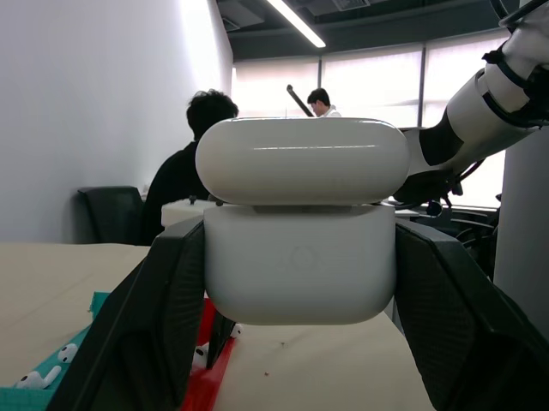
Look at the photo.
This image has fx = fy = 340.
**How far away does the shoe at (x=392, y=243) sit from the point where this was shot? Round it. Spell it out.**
No shoe visible

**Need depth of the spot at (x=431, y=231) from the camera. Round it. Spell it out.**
Eight centimetres

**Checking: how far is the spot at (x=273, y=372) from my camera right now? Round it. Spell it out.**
Twenty-nine centimetres

